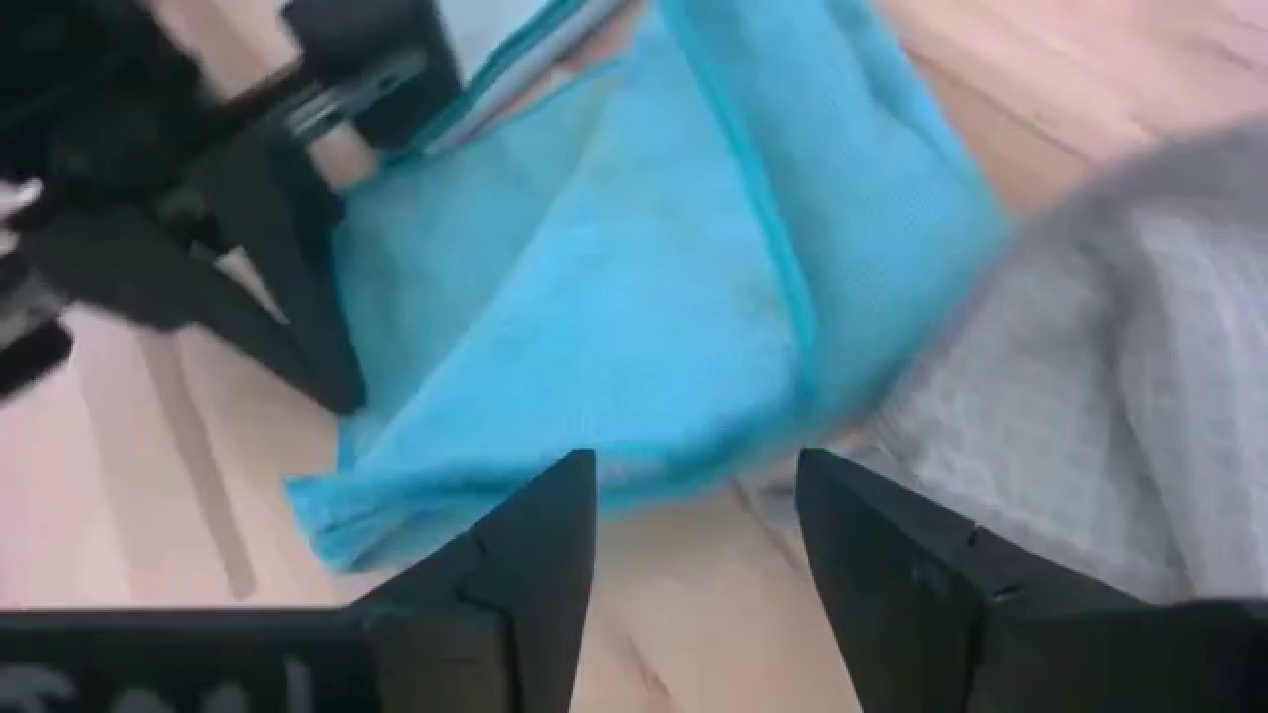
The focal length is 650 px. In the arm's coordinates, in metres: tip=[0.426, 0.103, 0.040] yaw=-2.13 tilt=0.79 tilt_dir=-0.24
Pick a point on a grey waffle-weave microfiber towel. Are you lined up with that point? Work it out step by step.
Grey waffle-weave microfiber towel: at (1072, 422)
Spot straight below the gripper: (748, 514)
Error right in the picture: about 0.070 m
Error up in the picture: about 0.014 m
Picture right, in the arm's axes = (cos(yaw), sin(yaw)) = (cos(-2.13), sin(-2.13)) = (-0.531, -0.848)
Picture up, in the arm's axes = (-sin(yaw), cos(yaw)) = (0.848, -0.531)
Move = error right * picture right + error up * picture up = 0.070 * (-0.531, -0.848) + 0.014 * (0.848, -0.531) = (-0.025, -0.067) m
New position = tip + move = (0.426, 0.103) + (-0.025, -0.067) = (0.401, 0.036) m
Length of the move = sqrt((-0.025)^2 + (-0.067)^2) = 0.072 m
Lined up (within 0.02 m)? 0.072 >= 0.02, so no
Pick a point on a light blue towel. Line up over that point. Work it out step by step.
Light blue towel: at (654, 280)
Spot straight below the gripper: (748, 514)
Error right in the picture: about -0.021 m
Error up in the picture: about 0.064 m
Picture right, in the arm's axes = (cos(yaw), sin(yaw)) = (cos(-2.13), sin(-2.13)) = (-0.531, -0.848)
Picture up, in the arm's axes = (-sin(yaw), cos(yaw)) = (0.848, -0.531)
Move = error right * picture right + error up * picture up = -0.021 * (-0.531, -0.848) + 0.064 * (0.848, -0.531) = (0.065, -0.016) m
New position = tip + move = (0.426, 0.103) + (0.065, -0.016) = (0.491, 0.087) m
Length of the move = sqrt(0.065^2 + (-0.016)^2) = 0.067 m
Already lined up (within 0.02 m)? 0.067 >= 0.02, so no
